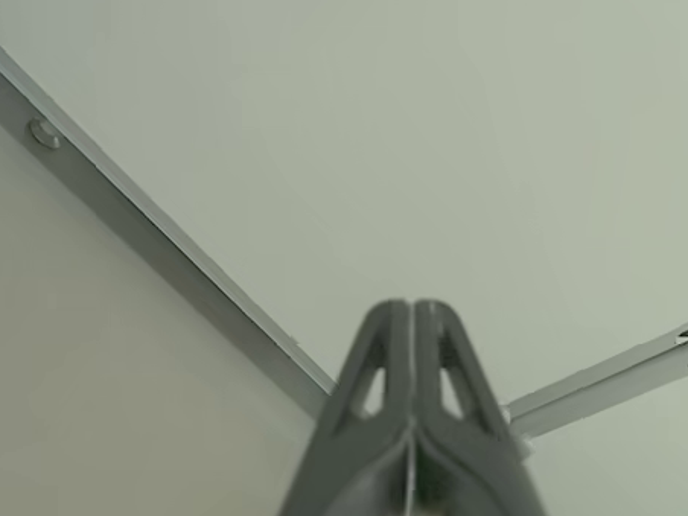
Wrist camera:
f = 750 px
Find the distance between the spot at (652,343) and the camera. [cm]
Looking through the camera, the spot at (652,343) is about 86.2 cm away.
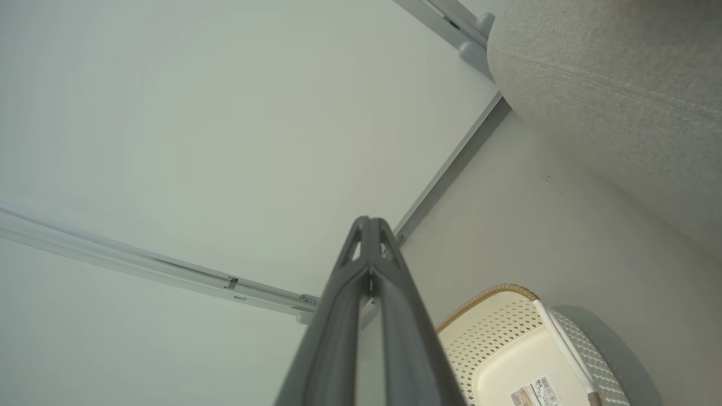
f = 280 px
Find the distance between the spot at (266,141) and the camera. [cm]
Looking through the camera, the spot at (266,141) is about 72.8 cm away.
